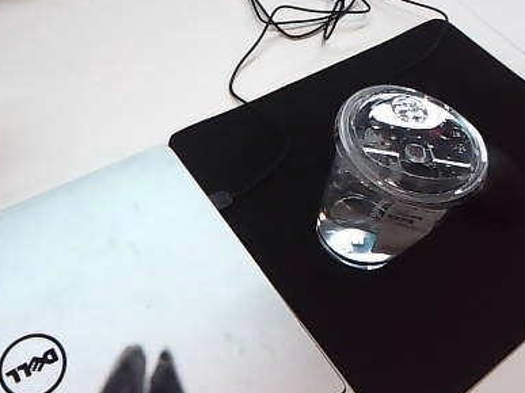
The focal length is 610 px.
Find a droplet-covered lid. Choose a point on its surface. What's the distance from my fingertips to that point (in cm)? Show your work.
Where the fingertips would meet: at (149, 372), depth ≈ 9.5 cm
Droplet-covered lid: at (413, 148), depth ≈ 39.3 cm
Ahead = object depth − fingertip depth = 39.3 − 9.5 = 29.8 cm
Right of the fingertips ≈ 13.9 cm
Down from the fingertips ≈ -2.4 cm
Straight-line distance = √(ahead² + right² + down²) = √(29.8² + 13.9² + (-2.4)²) = 33.0 cm
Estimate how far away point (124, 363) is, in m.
0.389
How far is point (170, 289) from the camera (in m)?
0.424
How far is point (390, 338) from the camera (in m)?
0.435
